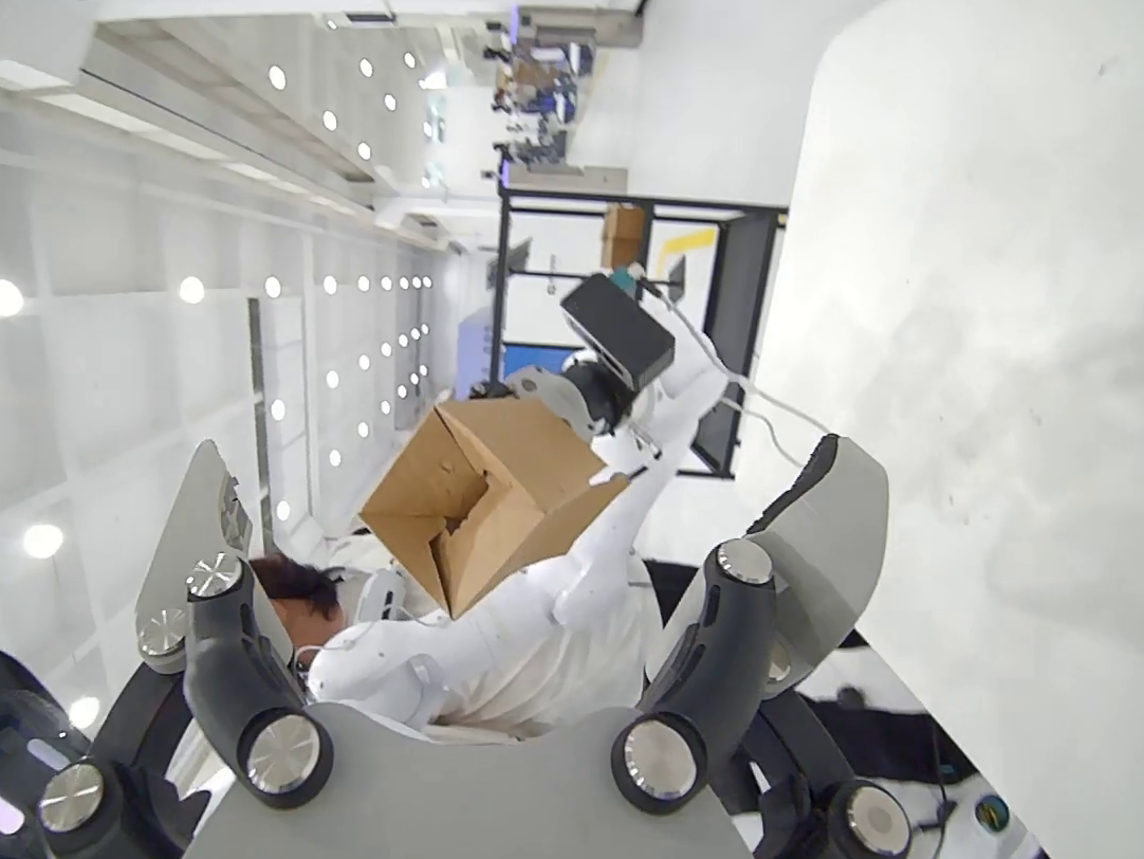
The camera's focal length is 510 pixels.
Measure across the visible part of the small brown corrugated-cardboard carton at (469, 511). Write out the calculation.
Actual size ≈ 13.1 cm
Opposite edges: (412, 574), (558, 417)
Apparent size = √((558 - 412)² + (574 - 417)²) = 214 px
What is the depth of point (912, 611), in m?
0.41
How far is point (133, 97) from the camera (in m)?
3.27
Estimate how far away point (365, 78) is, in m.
5.10
